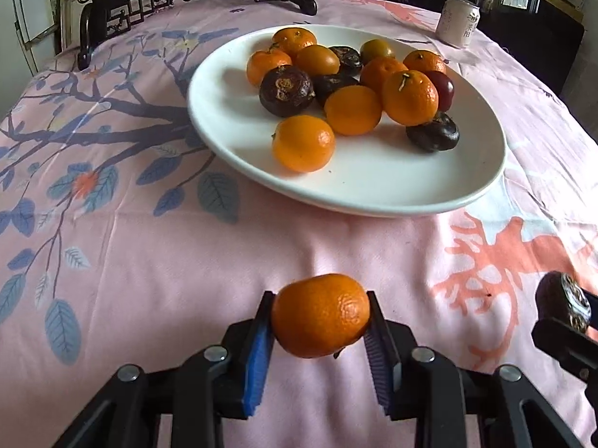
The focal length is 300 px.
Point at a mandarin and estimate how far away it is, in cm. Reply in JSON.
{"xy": [320, 315], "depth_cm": 9.3}
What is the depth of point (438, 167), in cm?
20.3
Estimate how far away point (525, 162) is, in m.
0.23
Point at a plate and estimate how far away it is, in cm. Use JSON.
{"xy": [366, 192], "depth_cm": 18.0}
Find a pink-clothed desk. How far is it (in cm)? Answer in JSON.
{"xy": [174, 303], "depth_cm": 13.3}
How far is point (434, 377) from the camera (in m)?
0.07
